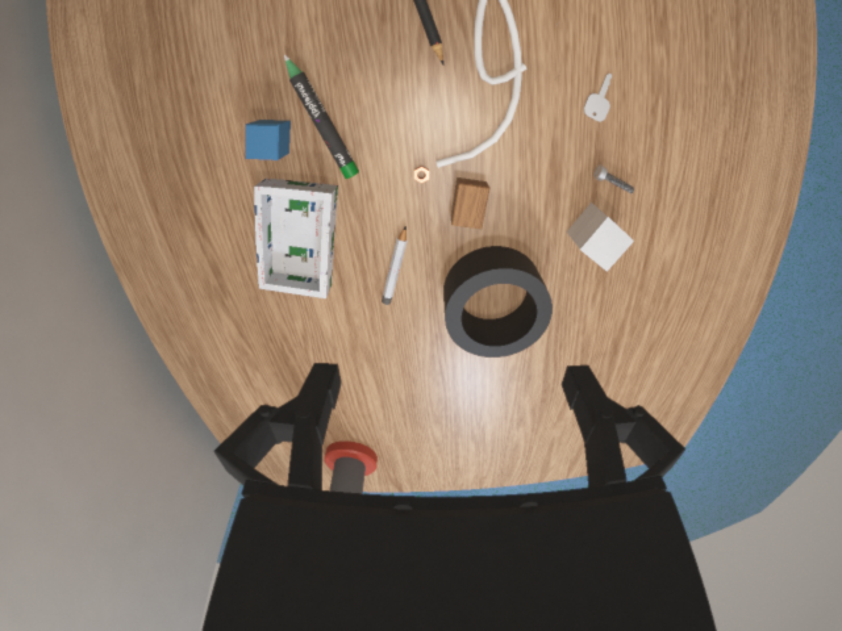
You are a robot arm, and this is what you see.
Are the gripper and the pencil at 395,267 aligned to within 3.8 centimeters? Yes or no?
no
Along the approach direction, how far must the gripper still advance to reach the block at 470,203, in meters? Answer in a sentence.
Depth-wise, along the approach, the block at 470,203 lies in front of the fingers by 0.206 meters.
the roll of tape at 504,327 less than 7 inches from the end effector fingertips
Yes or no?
no
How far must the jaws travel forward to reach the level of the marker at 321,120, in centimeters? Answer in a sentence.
Counting only the direction the gripper points, the marker at 321,120 is ahead of the jaw tips by 21.1 centimeters.
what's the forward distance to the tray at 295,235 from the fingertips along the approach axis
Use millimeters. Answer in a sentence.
The forward distance from the fingertips along the gripper's pointing direction to the tray at 295,235 is 227 millimeters.
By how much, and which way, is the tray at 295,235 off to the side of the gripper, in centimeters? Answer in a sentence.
The horizontal offset in the image from the tool tip to the tray at 295,235 is 14.6 centimeters left.
